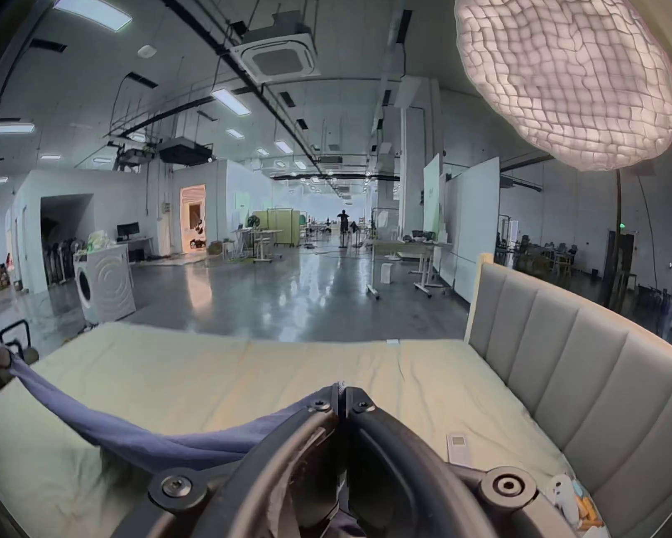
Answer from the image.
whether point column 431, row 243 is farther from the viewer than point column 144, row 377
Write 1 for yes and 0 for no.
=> 1
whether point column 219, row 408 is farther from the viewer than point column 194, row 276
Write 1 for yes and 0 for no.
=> 0
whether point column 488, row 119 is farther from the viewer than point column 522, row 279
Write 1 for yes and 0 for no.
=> 1
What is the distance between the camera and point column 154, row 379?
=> 23 in
